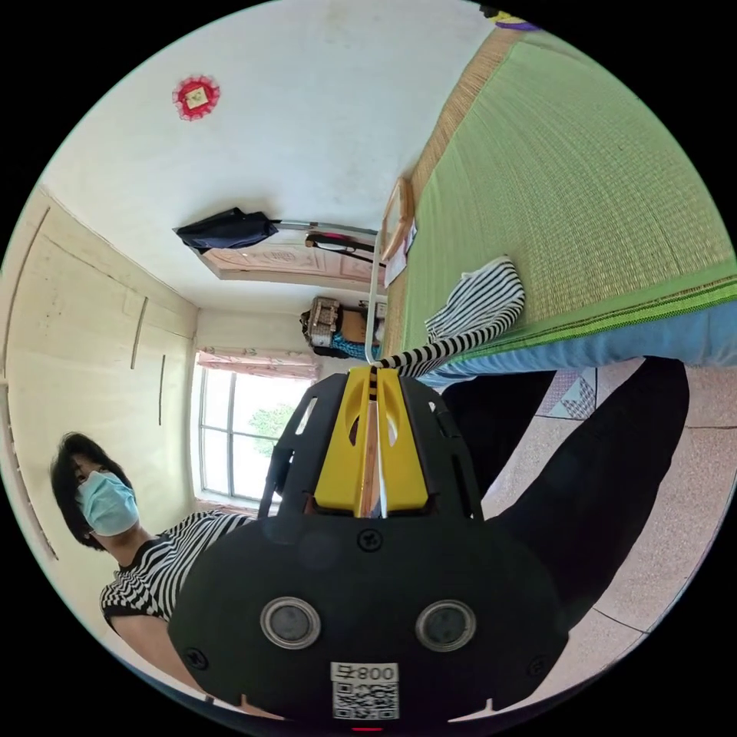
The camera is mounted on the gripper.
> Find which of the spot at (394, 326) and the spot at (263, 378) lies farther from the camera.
The spot at (263, 378).
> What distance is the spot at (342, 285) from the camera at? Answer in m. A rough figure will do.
2.6 m.
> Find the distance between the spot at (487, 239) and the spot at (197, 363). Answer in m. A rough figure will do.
4.5 m.
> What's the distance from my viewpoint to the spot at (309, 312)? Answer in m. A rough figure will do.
3.1 m.
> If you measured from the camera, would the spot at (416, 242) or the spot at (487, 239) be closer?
The spot at (487, 239).
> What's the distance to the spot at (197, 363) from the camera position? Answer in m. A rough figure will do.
3.2 m.
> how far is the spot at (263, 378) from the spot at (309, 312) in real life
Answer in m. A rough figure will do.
1.5 m.
